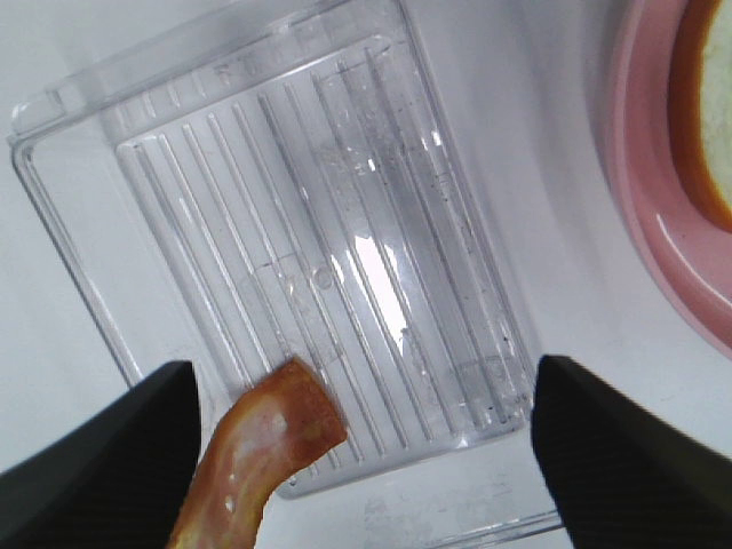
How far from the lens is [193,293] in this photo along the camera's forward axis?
241mm

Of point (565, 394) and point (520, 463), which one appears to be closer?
point (565, 394)

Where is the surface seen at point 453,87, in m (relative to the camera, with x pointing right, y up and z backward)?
(0.034, 0.061, -0.213)

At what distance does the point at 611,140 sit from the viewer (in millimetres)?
193

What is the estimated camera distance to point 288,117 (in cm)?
22.0

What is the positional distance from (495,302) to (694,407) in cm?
9.3

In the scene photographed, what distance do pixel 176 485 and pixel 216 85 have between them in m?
0.158

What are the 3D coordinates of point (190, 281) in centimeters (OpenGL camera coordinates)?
(-7.4, -1.4, -24.0)

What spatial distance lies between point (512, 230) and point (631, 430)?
0.142 m

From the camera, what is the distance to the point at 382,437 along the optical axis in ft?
0.817

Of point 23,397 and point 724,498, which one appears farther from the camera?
point 23,397

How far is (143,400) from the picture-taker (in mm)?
97

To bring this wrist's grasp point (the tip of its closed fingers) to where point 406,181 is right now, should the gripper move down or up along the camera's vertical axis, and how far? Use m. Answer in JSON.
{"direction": "up", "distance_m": 0.058}

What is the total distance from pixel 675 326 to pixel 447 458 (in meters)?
0.108

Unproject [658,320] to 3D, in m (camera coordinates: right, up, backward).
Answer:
(0.117, -0.029, -0.227)

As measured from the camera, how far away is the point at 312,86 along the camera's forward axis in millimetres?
217

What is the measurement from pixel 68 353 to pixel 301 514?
0.128 m

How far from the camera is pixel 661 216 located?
20.6 cm

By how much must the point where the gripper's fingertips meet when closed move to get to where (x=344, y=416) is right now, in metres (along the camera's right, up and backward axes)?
(-0.008, -0.042, -0.127)

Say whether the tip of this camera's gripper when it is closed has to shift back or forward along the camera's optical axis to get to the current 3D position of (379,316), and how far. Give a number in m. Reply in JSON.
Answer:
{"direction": "forward", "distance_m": 0.115}

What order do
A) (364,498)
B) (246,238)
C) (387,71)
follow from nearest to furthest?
(387,71)
(246,238)
(364,498)

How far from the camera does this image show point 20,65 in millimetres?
225

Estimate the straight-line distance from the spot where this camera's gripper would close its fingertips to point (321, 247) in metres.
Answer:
0.117

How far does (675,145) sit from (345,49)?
123mm

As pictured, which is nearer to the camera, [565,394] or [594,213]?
[565,394]

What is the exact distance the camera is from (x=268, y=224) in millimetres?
232

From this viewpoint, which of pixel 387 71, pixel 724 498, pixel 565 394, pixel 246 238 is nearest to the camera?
pixel 724 498
